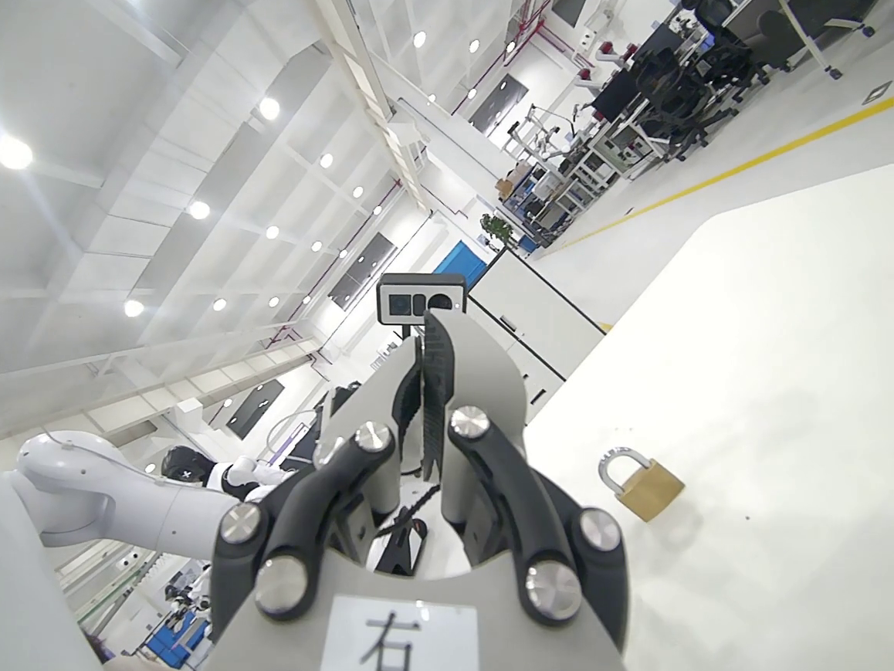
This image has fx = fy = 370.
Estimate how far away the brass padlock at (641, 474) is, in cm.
28.9
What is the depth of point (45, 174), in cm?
293.0
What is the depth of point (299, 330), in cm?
715.3
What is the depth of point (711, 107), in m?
3.532
